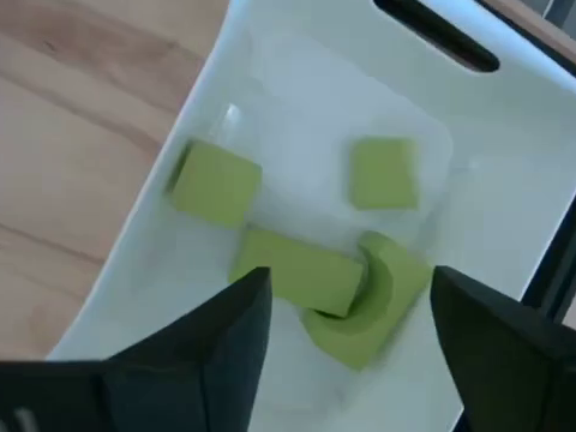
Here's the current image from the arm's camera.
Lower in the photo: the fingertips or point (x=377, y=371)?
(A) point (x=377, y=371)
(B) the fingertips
A
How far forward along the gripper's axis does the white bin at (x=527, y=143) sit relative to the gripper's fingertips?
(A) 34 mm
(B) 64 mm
B
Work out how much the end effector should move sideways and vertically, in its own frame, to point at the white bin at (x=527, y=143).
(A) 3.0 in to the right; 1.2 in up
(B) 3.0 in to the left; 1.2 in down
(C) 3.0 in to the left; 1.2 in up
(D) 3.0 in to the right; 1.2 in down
A
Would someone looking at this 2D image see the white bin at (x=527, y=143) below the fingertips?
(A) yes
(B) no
B
